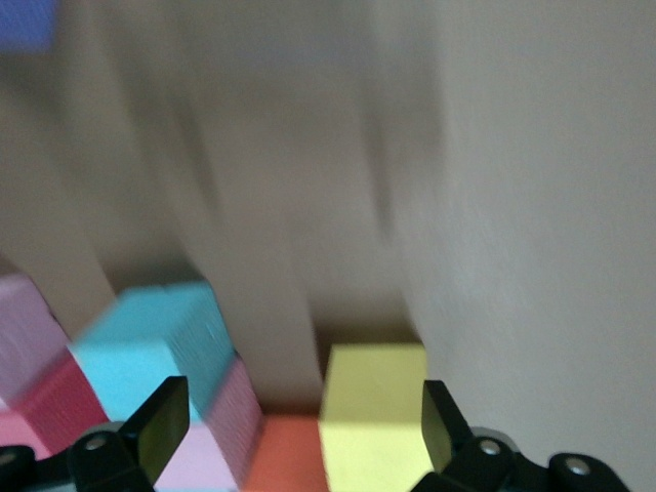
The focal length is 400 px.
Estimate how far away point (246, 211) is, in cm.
23.0
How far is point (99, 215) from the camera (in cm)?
24.5
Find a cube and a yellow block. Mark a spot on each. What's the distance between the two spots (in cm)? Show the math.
Cube: pixel (158, 333), depth ≈ 21.6 cm
Yellow block: pixel (370, 420), depth ≈ 20.2 cm
Difference in the image plane ≈ 12.2 cm
Depth difference = 21.6 - 20.2 = 1.4 cm
Distance = sqrt(difference in the image plane^2 + depth difference^2) = sqrt(12.2^2 + 1.4^2) = 12.3 cm
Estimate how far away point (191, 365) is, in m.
0.226
